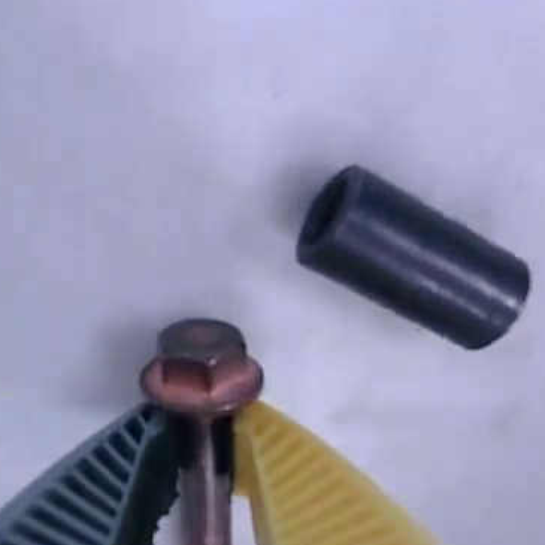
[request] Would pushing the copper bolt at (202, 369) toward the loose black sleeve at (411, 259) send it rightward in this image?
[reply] yes
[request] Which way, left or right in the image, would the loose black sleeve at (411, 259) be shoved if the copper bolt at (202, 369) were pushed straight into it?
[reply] right
